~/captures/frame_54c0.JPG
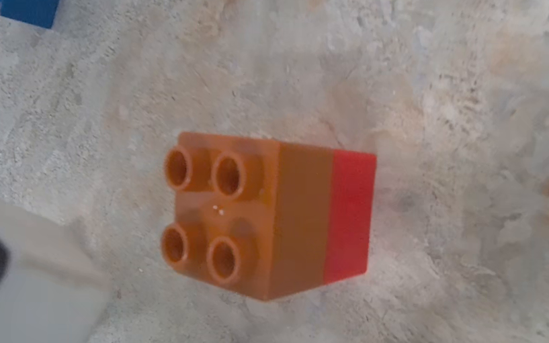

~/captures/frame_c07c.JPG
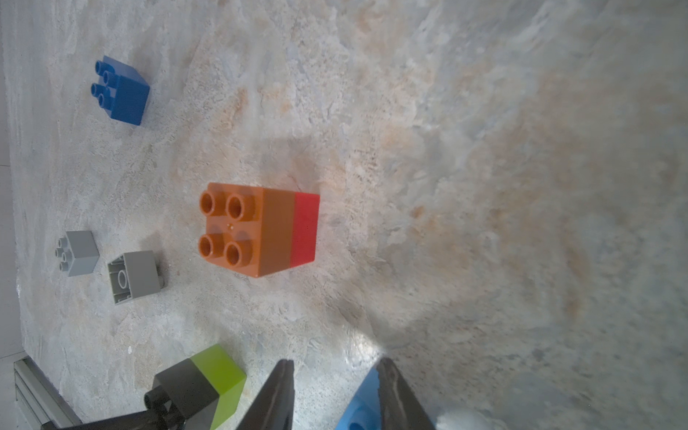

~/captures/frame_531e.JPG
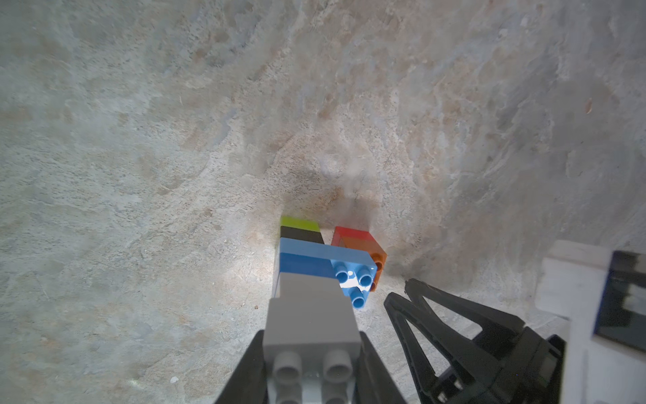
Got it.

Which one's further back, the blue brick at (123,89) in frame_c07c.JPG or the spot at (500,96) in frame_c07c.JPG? the blue brick at (123,89) in frame_c07c.JPG
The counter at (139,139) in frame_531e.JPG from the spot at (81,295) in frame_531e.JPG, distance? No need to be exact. roughly 14 cm
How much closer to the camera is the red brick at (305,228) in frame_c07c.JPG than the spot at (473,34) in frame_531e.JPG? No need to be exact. 4 cm
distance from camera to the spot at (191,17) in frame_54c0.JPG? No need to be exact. roughly 18 cm
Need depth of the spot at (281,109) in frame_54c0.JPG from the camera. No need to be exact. roughly 15 cm
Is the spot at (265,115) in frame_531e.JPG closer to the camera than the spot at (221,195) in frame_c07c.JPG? no
